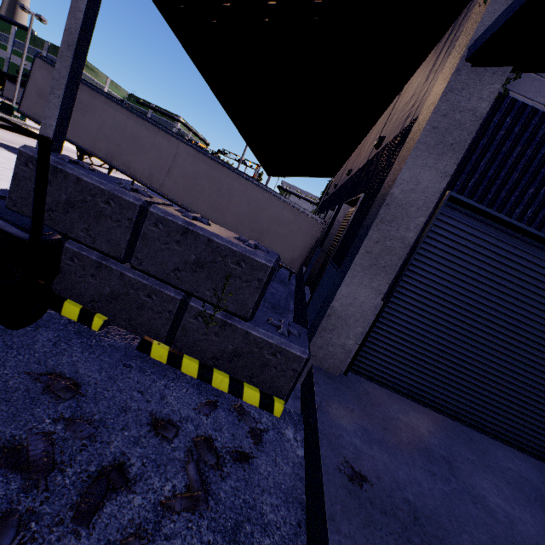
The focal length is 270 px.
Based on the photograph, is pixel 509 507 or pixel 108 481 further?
pixel 509 507

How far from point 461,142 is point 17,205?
6.48 meters

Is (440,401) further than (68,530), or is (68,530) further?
(440,401)

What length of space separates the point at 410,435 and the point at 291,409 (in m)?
1.76

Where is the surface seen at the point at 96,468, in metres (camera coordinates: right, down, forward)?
(-1.45, 1.61, 2.24)

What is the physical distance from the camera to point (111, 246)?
389 centimetres

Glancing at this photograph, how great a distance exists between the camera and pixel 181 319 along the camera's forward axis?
4.01 meters

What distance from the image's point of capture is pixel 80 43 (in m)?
4.47

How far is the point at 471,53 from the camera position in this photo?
143 inches

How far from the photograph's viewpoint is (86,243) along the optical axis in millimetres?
3918

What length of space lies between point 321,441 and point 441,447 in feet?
7.55

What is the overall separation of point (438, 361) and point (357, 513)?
341cm

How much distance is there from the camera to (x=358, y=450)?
3.22 meters

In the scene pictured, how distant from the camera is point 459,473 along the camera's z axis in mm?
3648

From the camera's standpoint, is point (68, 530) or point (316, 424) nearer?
point (68, 530)

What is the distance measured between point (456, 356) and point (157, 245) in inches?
211

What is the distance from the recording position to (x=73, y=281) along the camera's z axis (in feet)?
13.3

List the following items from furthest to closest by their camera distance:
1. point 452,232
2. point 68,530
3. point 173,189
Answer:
point 173,189, point 452,232, point 68,530

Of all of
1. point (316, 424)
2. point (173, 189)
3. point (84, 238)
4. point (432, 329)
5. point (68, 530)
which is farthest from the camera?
point (173, 189)

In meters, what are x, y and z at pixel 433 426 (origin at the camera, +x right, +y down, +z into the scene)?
(2.69, 2.58, 4.57)

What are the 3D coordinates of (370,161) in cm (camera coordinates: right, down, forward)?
(319, -363, 891)

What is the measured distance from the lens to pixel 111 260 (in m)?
3.99

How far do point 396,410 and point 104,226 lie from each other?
538 centimetres
